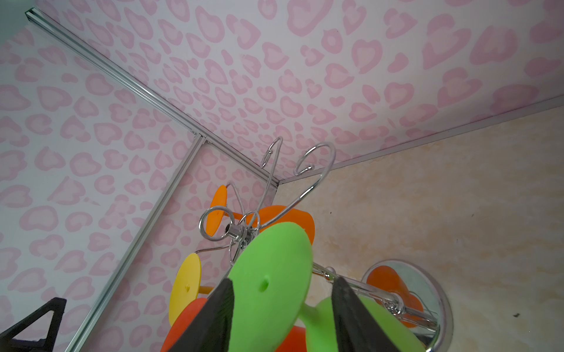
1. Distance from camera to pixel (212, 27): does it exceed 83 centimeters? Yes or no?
no
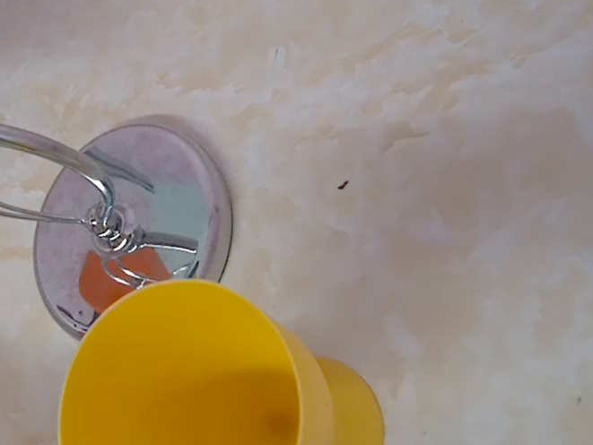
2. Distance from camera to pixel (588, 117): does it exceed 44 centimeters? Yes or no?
no
